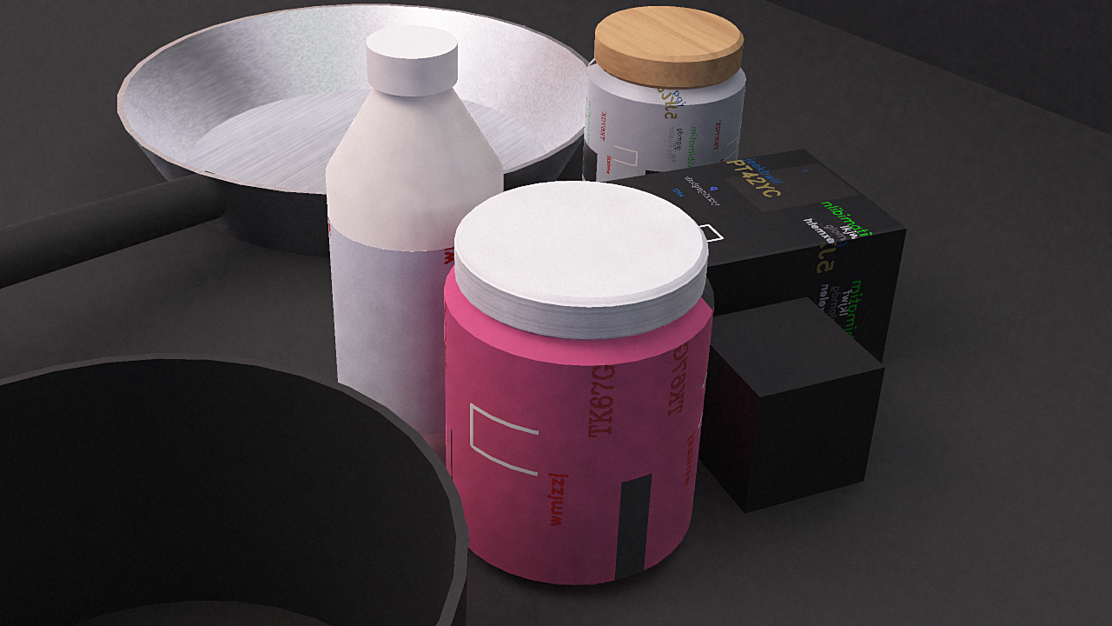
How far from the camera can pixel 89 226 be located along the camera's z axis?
0.550m

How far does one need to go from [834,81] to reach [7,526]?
0.582 m

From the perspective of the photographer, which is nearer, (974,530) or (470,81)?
(974,530)

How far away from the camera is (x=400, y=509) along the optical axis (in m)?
0.389

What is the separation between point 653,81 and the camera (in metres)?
0.584

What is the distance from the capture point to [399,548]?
397mm

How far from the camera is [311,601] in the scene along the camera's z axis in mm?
438

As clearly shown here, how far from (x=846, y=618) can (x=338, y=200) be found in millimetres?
217

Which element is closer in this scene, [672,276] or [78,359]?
[672,276]

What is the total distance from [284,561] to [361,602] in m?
0.029

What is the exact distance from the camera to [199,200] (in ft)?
1.969

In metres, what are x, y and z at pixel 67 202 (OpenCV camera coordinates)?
(-0.238, -0.054, 0.681)

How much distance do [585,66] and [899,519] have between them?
32.7cm

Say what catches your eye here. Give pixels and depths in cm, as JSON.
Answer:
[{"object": "bottle", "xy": [403, 223], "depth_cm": 46.0}, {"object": "pan", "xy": [292, 124], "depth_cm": 75.6}]

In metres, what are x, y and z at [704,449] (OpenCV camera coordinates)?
(0.055, 0.050, 0.517)

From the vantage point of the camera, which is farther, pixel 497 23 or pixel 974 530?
pixel 497 23

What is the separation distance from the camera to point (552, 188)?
1.516ft

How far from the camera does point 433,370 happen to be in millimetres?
492
